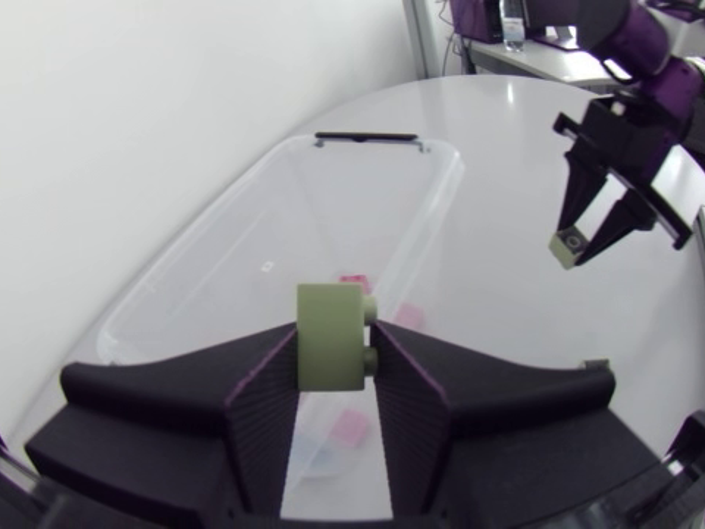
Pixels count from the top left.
Taking depth into account, the spot at 447,272 and the spot at 137,33 are 64.2 cm apart.
The spot at 187,146 sits 56.7 cm from the camera.
A straight line from the spot at 331,30 to the spot at 482,30 would be 65.3 cm long.
The spot at 447,272 appears at a camera distance of 38.6 cm.
